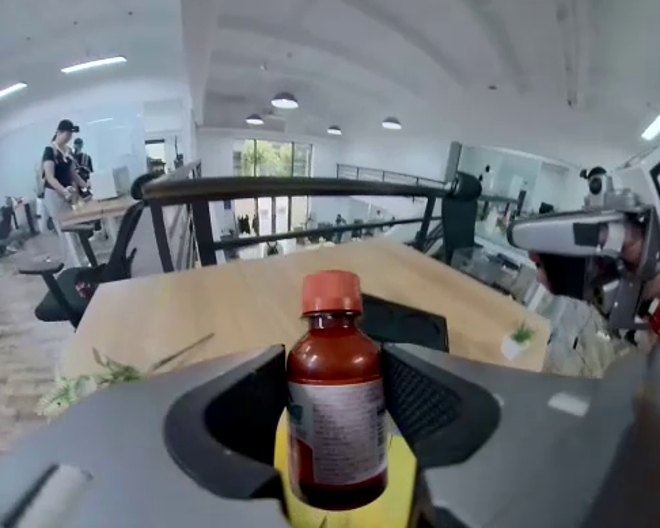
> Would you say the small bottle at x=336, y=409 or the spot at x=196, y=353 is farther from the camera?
The spot at x=196, y=353.
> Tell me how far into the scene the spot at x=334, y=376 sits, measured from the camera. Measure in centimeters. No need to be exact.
8 centimeters.
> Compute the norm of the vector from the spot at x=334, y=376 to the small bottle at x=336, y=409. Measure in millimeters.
15 millimeters.
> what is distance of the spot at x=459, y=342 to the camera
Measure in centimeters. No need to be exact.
42 centimeters.
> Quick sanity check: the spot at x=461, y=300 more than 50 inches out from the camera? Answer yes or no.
No.
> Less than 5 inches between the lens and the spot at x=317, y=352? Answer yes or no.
Yes.
